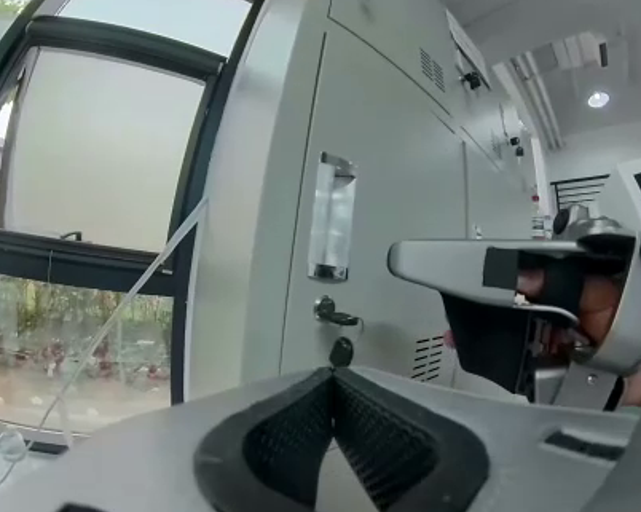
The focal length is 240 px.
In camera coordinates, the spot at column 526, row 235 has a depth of 621 mm.
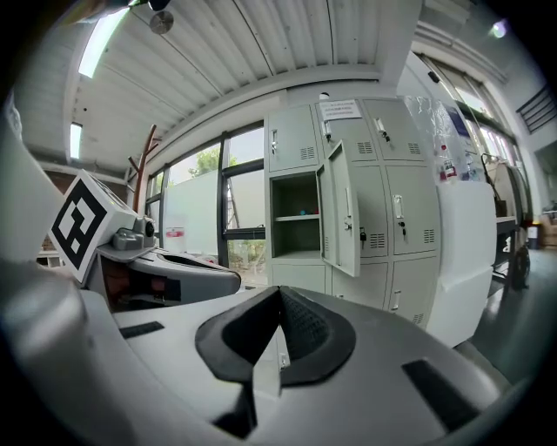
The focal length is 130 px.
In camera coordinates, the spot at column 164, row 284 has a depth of 89 mm.
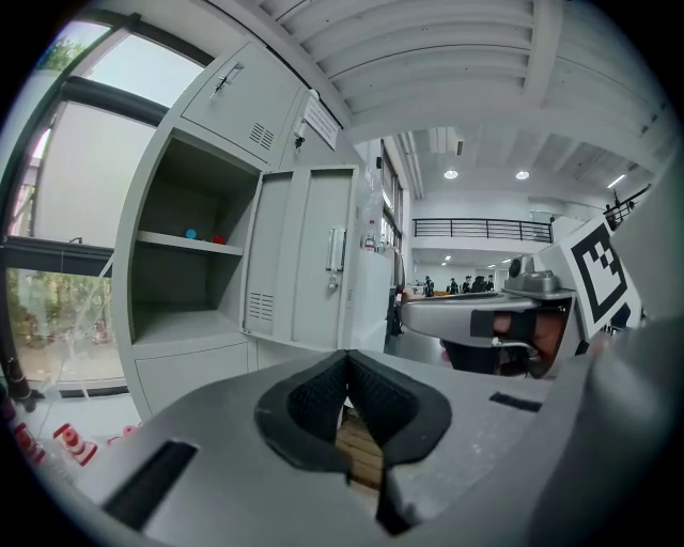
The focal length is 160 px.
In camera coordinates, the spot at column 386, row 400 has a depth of 64 mm.
